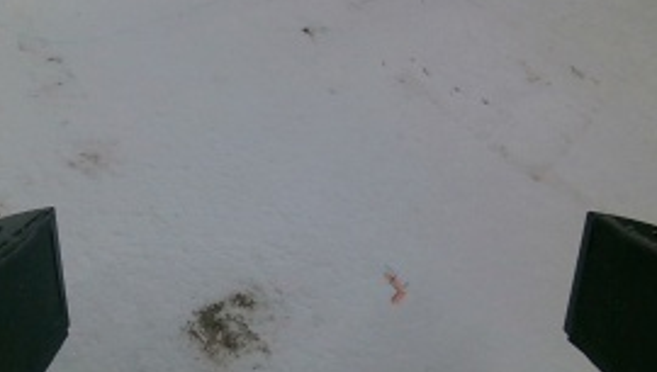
The camera's distance to the spot at pixel (400, 341) comes out to 161 millimetres.
In camera coordinates, the spot at pixel (83, 251) has a depth of 148 millimetres.
The spot at pixel (597, 117) lies at roughly 282 millimetres from the camera.
Between the spot at pixel (446, 25) and the spot at pixel (137, 317), the distance is 242 millimetres.
When the spot at pixel (137, 317) and the spot at pixel (142, 193) are compared by camera distance, the farther is the spot at pixel (142, 193).
The picture puts the spot at pixel (512, 363) at a depth of 167 millimetres.
Relative to the camera, the spot at pixel (446, 25) sits at a depth of 309 millimetres.
